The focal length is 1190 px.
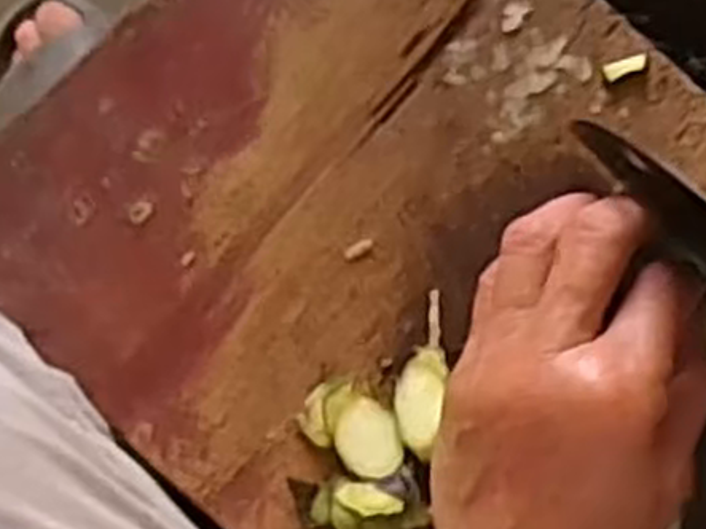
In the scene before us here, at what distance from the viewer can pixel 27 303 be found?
1.396 ft

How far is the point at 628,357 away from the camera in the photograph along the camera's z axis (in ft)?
1.048

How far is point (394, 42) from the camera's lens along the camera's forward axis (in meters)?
0.410

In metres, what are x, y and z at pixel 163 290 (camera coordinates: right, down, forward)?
(-0.059, 0.010, 0.420)

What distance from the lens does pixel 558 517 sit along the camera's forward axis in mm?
320

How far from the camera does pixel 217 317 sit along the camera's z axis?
41.5cm

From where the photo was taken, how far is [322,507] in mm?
392

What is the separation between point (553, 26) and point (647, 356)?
12.7 cm

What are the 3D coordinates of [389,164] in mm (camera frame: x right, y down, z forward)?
(14, -32, 404)

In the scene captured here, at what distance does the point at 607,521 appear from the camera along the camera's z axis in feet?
1.049

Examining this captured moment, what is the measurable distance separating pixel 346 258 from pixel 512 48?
0.088 meters

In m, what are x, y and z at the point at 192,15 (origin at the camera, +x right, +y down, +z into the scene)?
(-0.048, -0.079, 0.416)

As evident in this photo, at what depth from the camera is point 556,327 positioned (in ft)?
1.062

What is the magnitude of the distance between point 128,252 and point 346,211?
7.3 cm

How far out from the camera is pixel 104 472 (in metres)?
0.388
